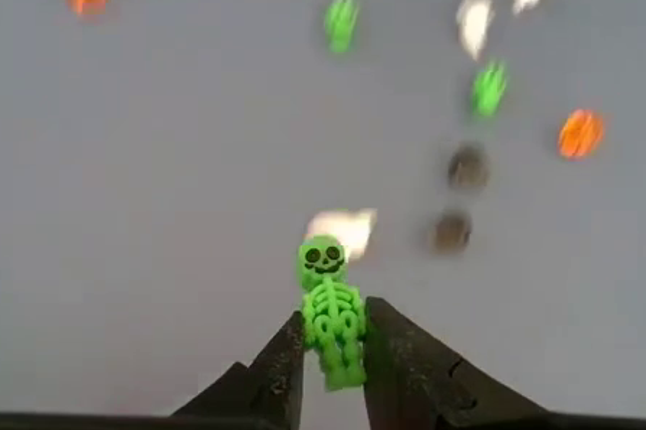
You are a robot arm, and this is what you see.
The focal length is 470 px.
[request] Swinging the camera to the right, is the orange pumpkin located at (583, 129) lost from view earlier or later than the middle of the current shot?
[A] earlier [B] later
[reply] B
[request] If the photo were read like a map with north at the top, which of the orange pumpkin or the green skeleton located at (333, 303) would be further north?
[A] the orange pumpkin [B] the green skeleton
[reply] A
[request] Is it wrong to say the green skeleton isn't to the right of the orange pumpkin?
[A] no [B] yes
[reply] A
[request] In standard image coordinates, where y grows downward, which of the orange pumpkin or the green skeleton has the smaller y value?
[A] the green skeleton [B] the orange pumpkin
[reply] B
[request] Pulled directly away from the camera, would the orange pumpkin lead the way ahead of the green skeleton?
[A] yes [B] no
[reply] A
